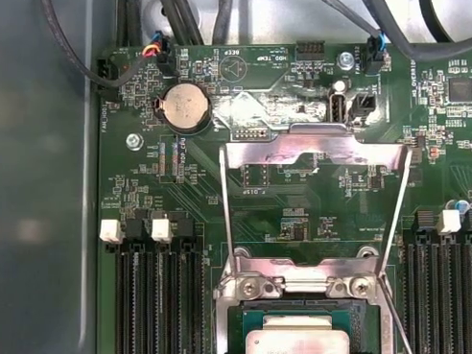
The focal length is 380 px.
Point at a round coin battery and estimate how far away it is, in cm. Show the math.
Pixel: (182, 105)
Edges: (167, 90), (204, 127)
Size in pixels = sqrt((204 - 167)^2 + (127 - 90)^2) = 52 px
Real size: about 2.3 cm
Depth = focal length * real size / size in pixels = 380 * 2.3 / 52 = 16.8 cm
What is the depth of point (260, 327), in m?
0.16
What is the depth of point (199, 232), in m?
0.17
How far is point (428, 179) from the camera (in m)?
0.17
